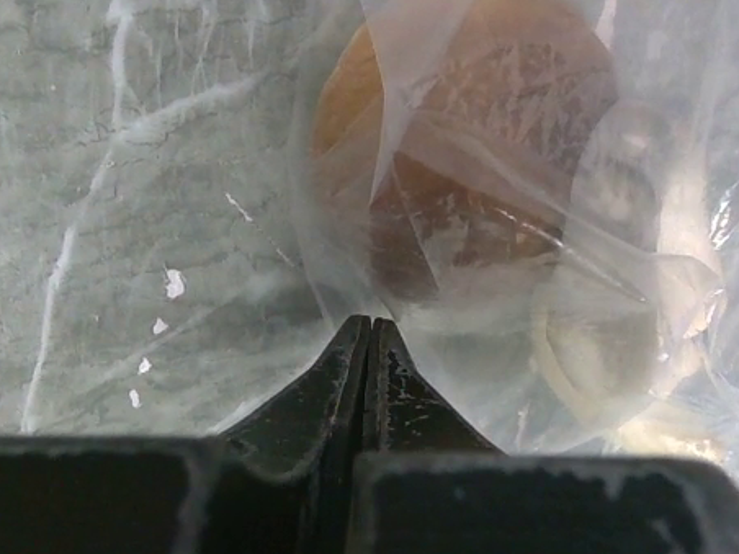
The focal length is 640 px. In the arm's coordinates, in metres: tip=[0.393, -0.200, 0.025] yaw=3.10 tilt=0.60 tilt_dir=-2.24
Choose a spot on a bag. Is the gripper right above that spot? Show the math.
Bag: at (609, 146)
Spot straight below the gripper: (388, 316)
Gap right in the picture ~ 0.047 m
Gap up in the picture ~ 0.041 m
Picture right, in the arm's axes = (cos(yaw), sin(yaw)) = (cos(3.10), sin(3.10)) = (-0.999, 0.042)
Picture up, in the arm's axes = (-sin(yaw), cos(yaw)) = (-0.042, -0.999)
Move = gap right * picture right + gap up * picture up = 0.047 * (-0.999, 0.042) + 0.041 * (-0.042, -0.999) = (-0.049, -0.039) m
Target = tip + move = (0.393, -0.200) + (-0.049, -0.039) = (0.344, -0.239) m
Length of the move = sqrt((-0.049)**2 + (-0.039)**2) = 0.063 m
Lined up (within 0.02 m)? 0.063 >= 0.02, so no
